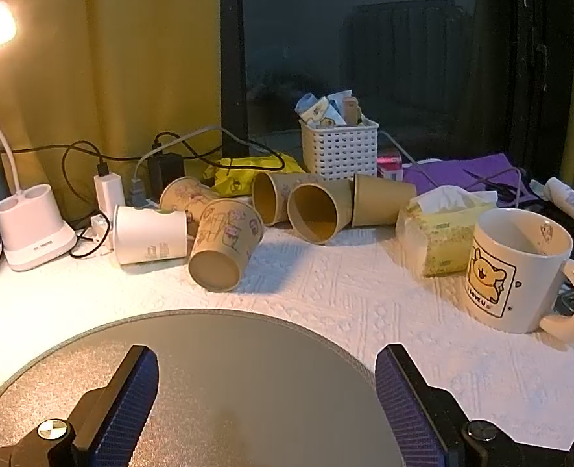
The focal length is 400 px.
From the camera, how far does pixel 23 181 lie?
468 millimetres

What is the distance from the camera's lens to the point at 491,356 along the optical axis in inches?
11.56

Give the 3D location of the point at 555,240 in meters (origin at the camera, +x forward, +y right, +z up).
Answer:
(0.323, 0.260, -0.005)

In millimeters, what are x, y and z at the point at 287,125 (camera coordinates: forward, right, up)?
(732, 1, 202)

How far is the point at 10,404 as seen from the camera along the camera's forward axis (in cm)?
24.0

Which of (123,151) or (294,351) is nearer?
(294,351)

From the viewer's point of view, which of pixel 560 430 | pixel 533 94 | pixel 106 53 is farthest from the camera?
pixel 533 94

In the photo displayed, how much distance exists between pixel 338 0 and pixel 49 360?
78.3 centimetres

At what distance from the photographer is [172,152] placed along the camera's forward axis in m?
0.538

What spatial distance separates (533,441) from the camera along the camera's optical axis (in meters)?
0.212

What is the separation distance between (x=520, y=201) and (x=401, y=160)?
0.195 meters

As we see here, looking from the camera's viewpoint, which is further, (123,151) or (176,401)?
(123,151)

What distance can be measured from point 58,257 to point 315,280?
1.099 feet

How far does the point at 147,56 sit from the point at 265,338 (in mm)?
395

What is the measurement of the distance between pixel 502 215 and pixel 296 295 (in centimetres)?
22.2

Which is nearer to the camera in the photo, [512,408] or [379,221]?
[512,408]

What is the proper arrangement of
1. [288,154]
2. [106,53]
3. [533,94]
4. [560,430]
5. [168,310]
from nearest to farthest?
1. [560,430]
2. [168,310]
3. [106,53]
4. [288,154]
5. [533,94]

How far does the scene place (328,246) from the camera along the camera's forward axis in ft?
1.568

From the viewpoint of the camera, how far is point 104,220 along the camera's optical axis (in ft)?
1.643

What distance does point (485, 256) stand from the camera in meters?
0.315

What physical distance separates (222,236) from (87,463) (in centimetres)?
33.1

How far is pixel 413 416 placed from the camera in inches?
3.39

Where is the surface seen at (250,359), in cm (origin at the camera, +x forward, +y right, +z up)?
(30.5, -2.8, -10.0)
